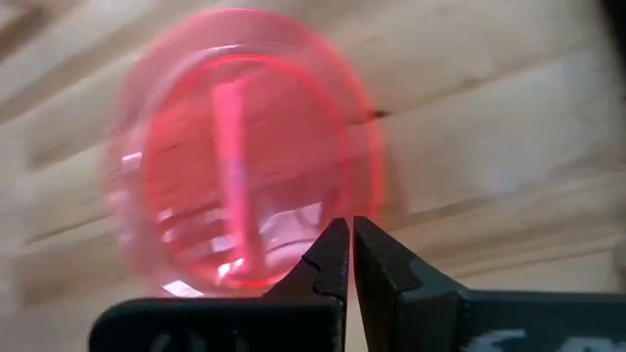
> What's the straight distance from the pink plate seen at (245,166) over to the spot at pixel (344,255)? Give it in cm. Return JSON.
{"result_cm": 10}
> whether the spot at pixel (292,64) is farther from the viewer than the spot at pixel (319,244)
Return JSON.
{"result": true}
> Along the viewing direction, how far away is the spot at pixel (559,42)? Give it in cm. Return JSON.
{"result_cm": 12}
